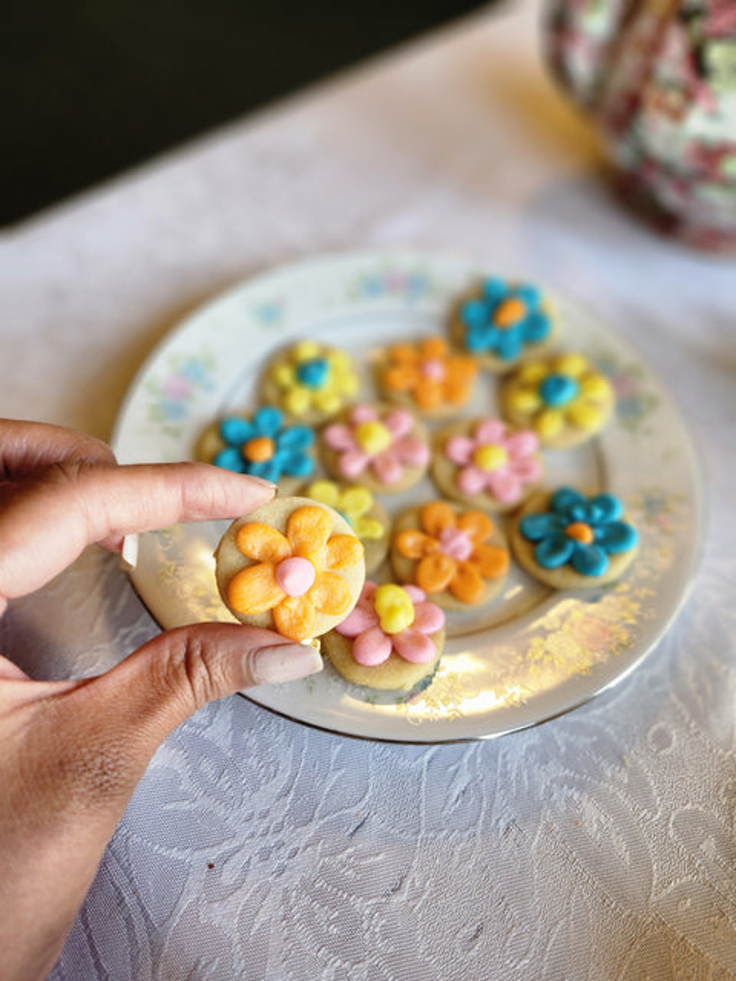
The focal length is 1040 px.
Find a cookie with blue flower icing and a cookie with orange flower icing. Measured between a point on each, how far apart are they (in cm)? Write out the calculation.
Cookie with blue flower icing: pixel (574, 538), depth: about 28.2 cm
Cookie with orange flower icing: pixel (290, 567), depth: about 24.7 cm
Offset across the image: about 7.4 cm
Depth offset = 28.2 - 24.7 = 3.5 cm
Total distance = sqrt(offset across the image^2 + depth offset^2) = sqrt(7.4^2 + 3.5^2) = 8.2 cm
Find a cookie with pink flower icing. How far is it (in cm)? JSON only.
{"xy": [388, 638], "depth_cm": 26.4}
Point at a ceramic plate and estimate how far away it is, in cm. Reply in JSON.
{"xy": [529, 616], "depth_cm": 27.8}
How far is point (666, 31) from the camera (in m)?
0.315
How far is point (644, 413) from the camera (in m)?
0.317
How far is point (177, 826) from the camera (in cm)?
25.1
